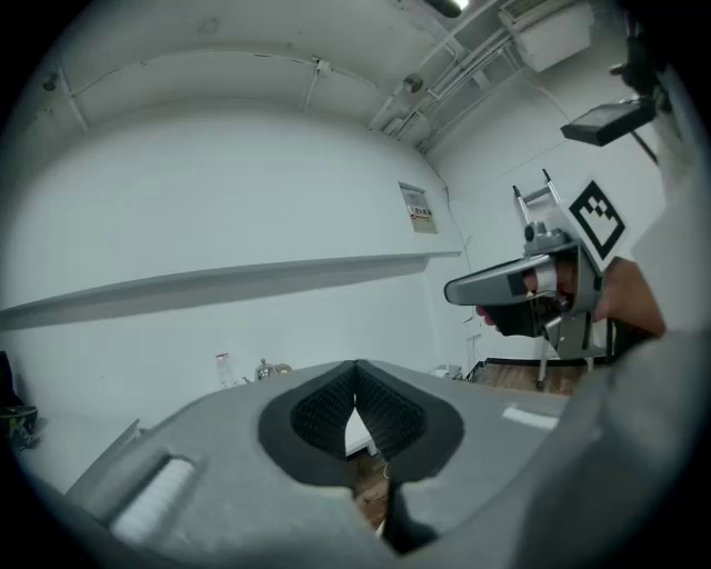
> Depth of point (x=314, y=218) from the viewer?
37.1 inches
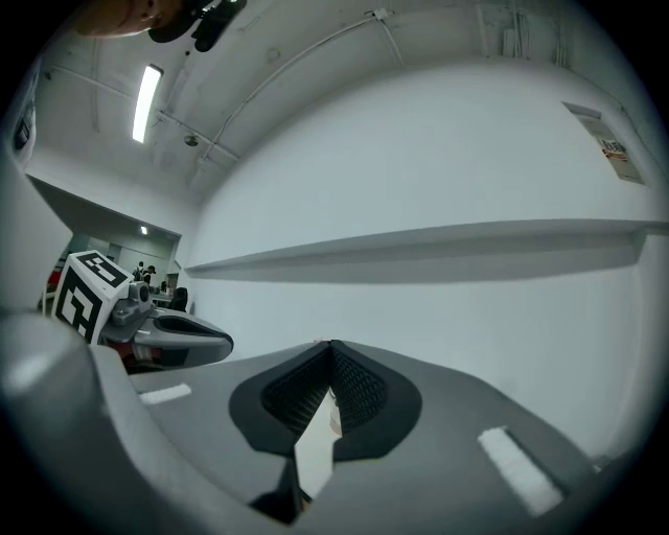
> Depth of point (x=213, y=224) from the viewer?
71.2 inches
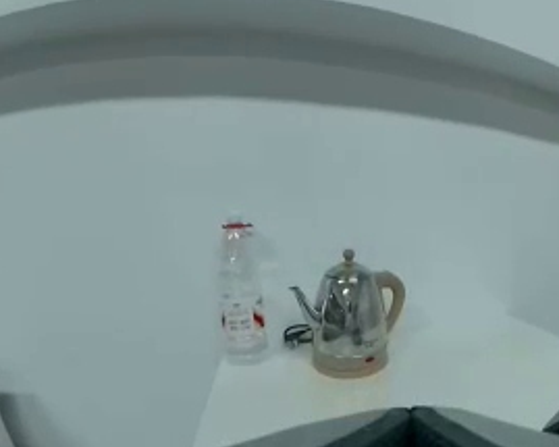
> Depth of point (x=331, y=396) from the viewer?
19.7 inches
